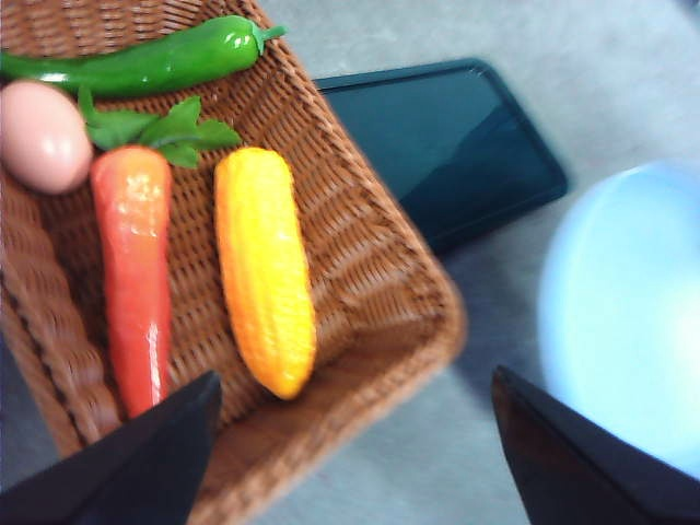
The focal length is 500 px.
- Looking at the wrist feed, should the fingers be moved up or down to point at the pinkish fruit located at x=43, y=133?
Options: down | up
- up
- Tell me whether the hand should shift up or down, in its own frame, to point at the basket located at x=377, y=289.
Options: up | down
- down
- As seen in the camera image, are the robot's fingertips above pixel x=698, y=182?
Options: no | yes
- no
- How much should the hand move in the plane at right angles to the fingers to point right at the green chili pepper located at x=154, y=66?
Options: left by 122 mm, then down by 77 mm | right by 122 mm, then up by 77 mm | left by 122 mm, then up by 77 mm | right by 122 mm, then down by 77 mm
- left by 122 mm, then up by 77 mm
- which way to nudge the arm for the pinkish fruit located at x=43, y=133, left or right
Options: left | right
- left
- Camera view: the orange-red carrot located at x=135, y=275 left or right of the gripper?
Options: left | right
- left
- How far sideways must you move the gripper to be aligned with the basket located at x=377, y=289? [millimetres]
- Right by 11 mm.
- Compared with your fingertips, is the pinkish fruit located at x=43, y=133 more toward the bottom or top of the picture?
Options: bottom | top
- top
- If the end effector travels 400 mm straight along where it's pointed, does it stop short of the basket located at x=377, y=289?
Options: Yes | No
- No
